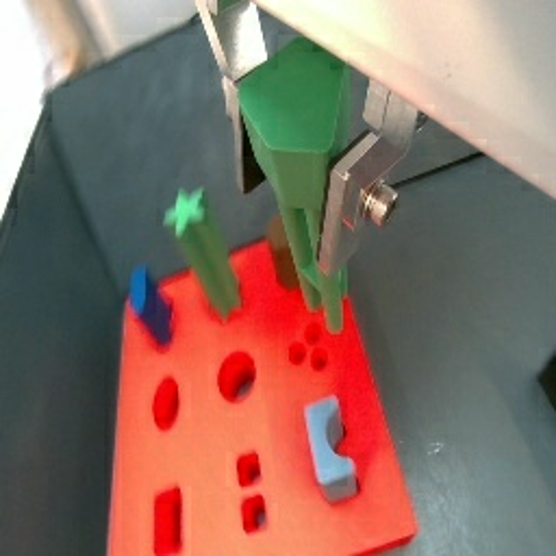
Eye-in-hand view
Which sits closer to the camera, point (433, 455) or point (348, 507), in this frame? Point (348, 507).
Which sits closer to the camera, point (439, 374) or point (504, 472), in this frame? Point (504, 472).
Which sits closer to the camera, point (72, 207) or point (455, 335), in this frame? Point (455, 335).
Find the distance between point (415, 433) and the camera. Report lengths in meters. 0.299 meters.
